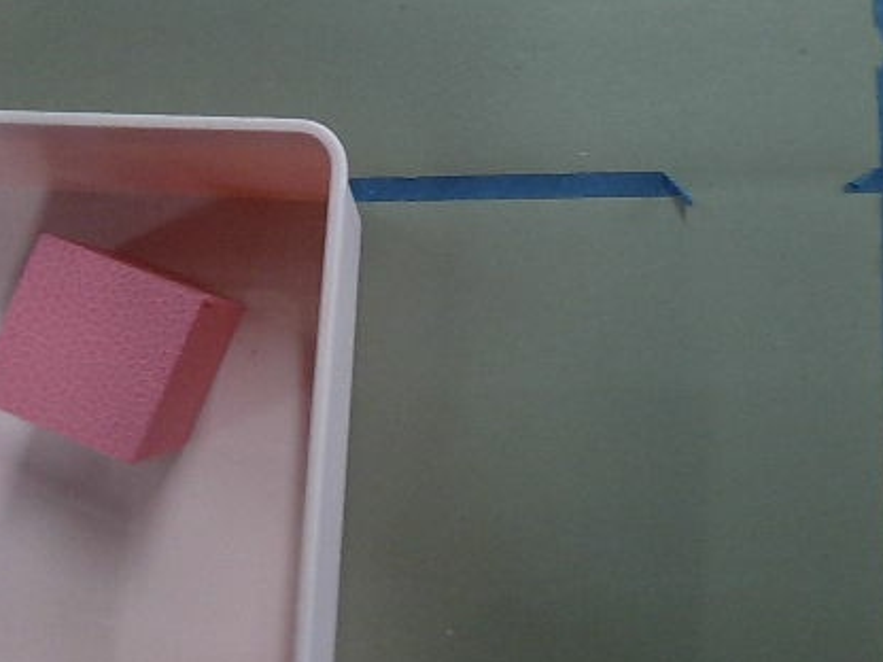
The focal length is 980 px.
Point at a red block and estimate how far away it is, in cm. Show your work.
Position in the image: (107, 351)
Edge pixels: (7, 310), (207, 393)
Size in the image = sqrt((207 - 7)^2 + (393 - 310)^2) = 217 px
Actual size: about 7.8 cm
Depth = focal length * actual size / size in the image = 980 * 7.8 / 217 = 35.2 cm
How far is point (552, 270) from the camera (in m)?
0.39
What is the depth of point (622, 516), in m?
0.38
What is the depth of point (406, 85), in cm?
40.1
